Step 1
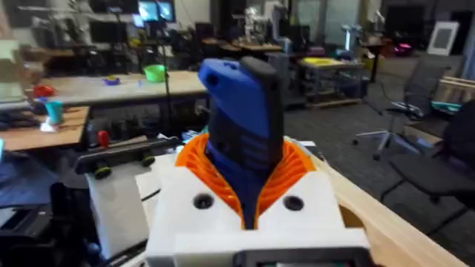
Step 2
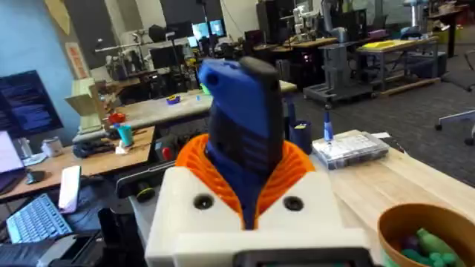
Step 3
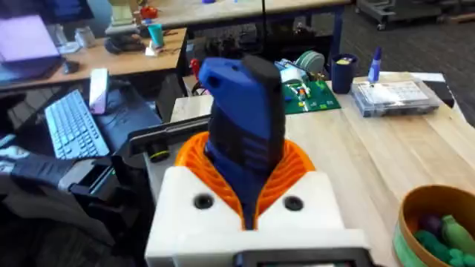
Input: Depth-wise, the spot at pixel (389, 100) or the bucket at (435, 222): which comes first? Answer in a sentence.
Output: Between the spot at pixel (389, 100) and the bucket at (435, 222), the one closer to the camera is the bucket at (435, 222).
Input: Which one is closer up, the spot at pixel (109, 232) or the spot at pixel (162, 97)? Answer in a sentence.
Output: Measured from the camera, the closer of the spot at pixel (109, 232) and the spot at pixel (162, 97) is the spot at pixel (109, 232).
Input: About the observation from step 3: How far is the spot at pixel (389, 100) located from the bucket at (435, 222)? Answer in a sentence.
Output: The spot at pixel (389, 100) and the bucket at (435, 222) are 0.38 meters apart.
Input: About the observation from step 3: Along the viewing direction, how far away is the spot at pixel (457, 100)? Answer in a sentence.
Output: The estimated depth of the spot at pixel (457, 100) from the camera is 2.17 meters.
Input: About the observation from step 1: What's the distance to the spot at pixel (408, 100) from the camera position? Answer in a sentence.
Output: In camera coordinates, the spot at pixel (408, 100) has a depth of 2.64 meters.
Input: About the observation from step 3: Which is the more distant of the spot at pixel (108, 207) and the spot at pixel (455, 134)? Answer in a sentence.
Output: As for the spot at pixel (108, 207) and the spot at pixel (455, 134), the farther away is the spot at pixel (455, 134).
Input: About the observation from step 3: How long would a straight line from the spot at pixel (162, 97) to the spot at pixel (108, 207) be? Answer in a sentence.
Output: A straight line from the spot at pixel (162, 97) to the spot at pixel (108, 207) would be 1.26 meters long.
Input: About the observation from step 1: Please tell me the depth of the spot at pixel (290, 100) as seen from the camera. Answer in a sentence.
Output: In camera coordinates, the spot at pixel (290, 100) has a depth of 4.40 meters.
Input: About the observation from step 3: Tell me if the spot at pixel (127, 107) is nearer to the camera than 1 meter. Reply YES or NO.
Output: YES
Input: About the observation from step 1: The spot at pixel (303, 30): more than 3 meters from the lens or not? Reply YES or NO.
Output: YES
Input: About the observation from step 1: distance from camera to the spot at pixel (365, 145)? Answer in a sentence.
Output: From the look of it, the spot at pixel (365, 145) is 3.17 meters from the camera.
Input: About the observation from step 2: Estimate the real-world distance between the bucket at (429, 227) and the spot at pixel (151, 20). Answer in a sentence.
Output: The bucket at (429, 227) and the spot at pixel (151, 20) are 5.55 meters apart.
